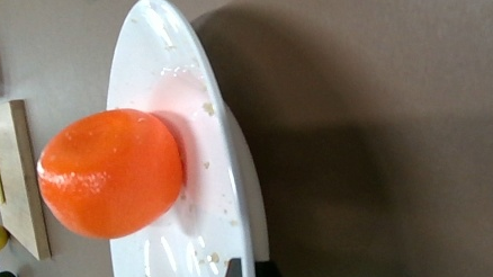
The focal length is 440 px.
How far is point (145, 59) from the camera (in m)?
0.239
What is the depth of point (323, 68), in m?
0.175
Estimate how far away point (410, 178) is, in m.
0.153
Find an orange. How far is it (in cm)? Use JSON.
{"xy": [111, 168], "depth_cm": 21.5}
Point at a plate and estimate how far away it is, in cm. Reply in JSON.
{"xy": [169, 266], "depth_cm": 26.2}
